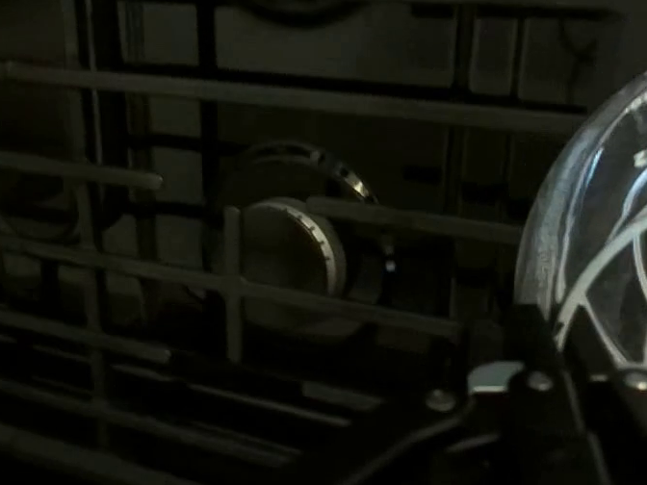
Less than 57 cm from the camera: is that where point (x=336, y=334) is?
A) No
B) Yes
B
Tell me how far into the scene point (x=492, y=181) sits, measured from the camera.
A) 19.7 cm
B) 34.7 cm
B
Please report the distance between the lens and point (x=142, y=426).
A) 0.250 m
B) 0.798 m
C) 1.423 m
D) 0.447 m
D
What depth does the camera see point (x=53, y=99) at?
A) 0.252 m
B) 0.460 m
B
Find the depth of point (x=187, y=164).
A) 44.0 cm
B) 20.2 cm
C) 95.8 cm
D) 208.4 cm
A
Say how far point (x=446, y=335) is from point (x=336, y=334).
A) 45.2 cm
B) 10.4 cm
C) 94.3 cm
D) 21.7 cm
B
